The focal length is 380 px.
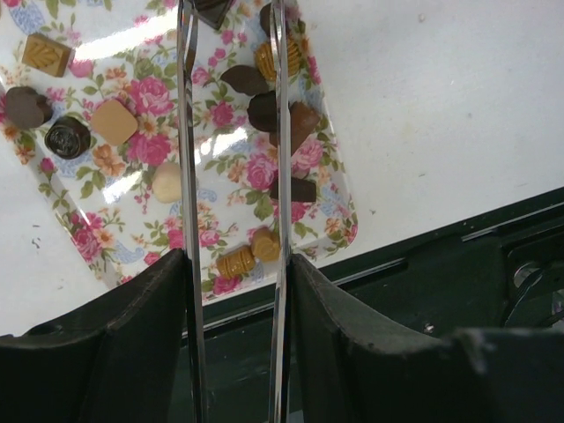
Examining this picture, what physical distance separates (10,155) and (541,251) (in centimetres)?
46.8

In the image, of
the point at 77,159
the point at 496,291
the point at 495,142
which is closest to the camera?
the point at 77,159

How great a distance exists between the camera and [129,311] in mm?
82

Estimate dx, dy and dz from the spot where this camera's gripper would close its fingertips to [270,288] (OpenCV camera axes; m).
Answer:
(0.007, 0.053, 0.205)

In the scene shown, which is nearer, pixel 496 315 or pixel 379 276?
pixel 379 276

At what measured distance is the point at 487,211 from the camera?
1.180ft

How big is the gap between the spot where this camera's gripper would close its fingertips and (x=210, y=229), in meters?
0.167

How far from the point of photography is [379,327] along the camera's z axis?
0.077 meters

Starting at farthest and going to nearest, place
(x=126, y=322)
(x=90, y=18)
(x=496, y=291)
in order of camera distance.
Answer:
(x=496, y=291)
(x=90, y=18)
(x=126, y=322)

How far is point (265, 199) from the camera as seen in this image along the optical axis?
0.309 m

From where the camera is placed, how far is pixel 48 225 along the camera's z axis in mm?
286

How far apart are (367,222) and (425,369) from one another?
1.002 feet

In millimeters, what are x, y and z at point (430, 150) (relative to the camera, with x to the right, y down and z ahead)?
(121, -50, 323)

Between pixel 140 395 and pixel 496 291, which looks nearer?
pixel 140 395

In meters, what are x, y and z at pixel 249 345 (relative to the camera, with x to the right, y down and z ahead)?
(-0.032, 0.132, 0.372)

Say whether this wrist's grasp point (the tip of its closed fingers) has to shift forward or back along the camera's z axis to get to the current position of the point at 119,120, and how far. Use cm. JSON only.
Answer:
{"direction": "forward", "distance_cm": 10.6}

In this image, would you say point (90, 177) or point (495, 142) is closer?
point (90, 177)

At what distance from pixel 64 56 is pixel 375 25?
0.696ft

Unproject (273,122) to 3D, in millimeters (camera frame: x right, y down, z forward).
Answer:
(-6, -62, 267)

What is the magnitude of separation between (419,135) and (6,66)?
11.95 inches

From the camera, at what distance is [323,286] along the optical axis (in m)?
0.105

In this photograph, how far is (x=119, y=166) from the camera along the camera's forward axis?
275 millimetres

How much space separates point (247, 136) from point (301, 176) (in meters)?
0.055

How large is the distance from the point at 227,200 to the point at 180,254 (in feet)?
0.556

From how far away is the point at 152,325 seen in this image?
9.3 cm

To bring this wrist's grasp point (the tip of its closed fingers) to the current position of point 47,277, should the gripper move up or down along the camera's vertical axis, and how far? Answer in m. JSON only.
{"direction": "down", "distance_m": 0.036}

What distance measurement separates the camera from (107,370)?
0.065 m
